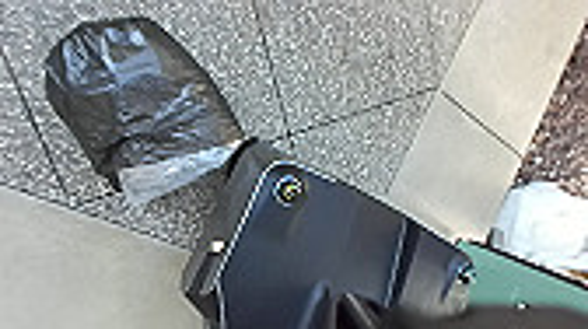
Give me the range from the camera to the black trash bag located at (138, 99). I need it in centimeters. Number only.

57.7

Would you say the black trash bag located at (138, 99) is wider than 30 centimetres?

No.

